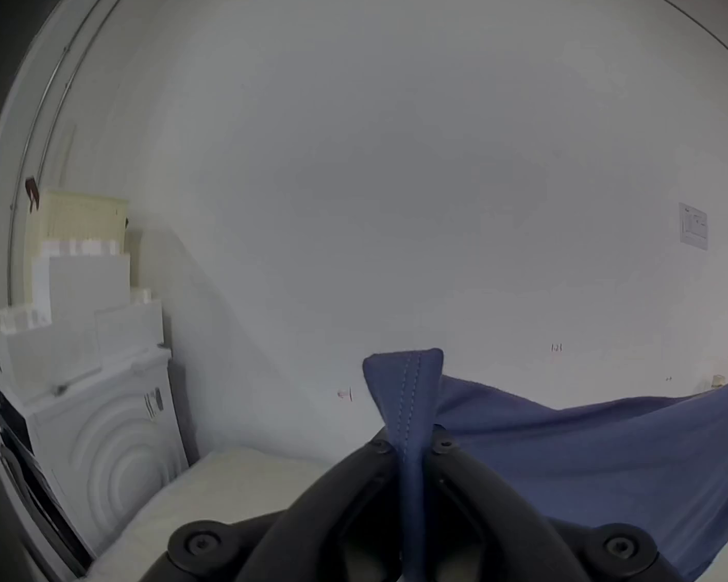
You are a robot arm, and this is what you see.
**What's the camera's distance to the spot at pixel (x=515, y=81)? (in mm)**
It's 712 millimeters away.

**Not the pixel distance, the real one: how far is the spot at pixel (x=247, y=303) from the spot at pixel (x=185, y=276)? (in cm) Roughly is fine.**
I'd say 28 centimeters.

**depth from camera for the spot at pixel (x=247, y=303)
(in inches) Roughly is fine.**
It's roughly 35 inches from the lens.

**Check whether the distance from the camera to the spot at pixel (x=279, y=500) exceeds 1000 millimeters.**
no

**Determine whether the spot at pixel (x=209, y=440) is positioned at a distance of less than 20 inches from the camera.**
no

